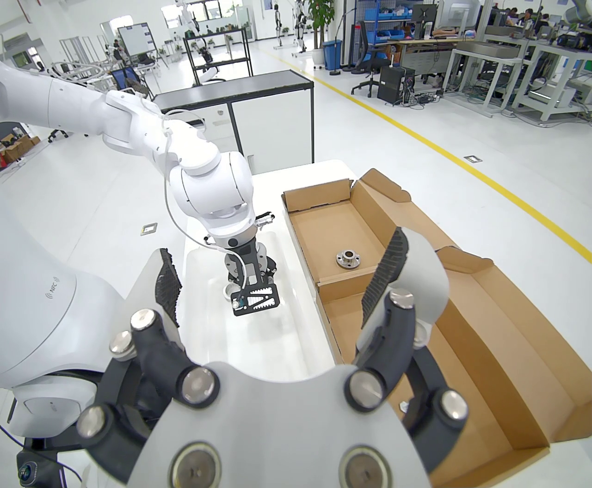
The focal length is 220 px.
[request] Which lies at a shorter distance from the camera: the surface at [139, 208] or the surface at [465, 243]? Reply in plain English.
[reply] The closer one is the surface at [465, 243].
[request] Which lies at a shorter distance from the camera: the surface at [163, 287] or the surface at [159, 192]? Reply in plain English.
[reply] The closer one is the surface at [163, 287].
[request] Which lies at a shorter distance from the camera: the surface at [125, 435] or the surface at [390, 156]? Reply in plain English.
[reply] The closer one is the surface at [125, 435].
